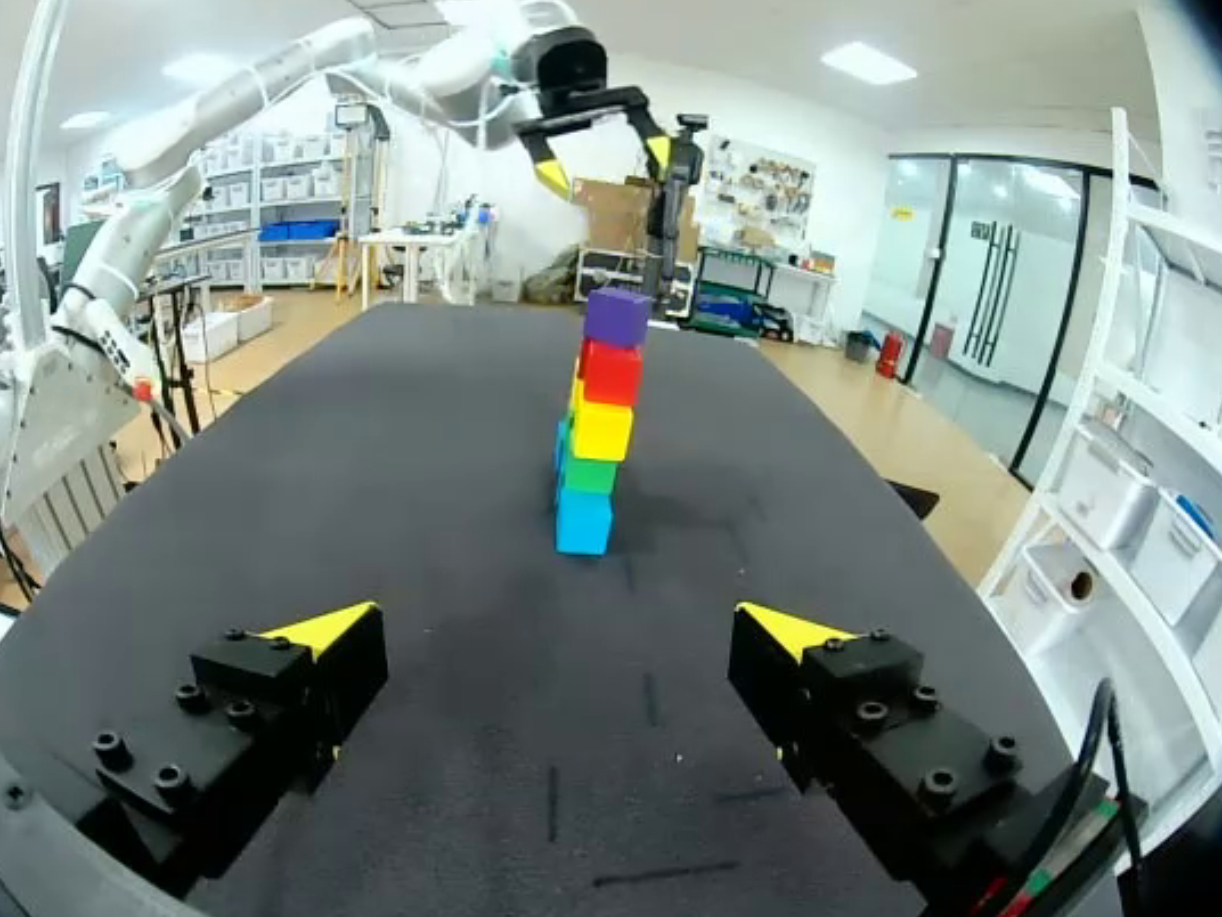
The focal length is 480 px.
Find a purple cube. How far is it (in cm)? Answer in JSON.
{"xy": [618, 315], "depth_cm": 27.0}
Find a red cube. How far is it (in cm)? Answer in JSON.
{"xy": [609, 368], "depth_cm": 26.9}
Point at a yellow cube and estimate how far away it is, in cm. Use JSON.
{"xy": [603, 425], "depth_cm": 27.7}
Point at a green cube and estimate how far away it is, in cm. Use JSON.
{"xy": [584, 475], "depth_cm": 28.8}
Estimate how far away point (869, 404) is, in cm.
305.3
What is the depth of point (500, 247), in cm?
408.1
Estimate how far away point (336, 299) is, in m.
3.723
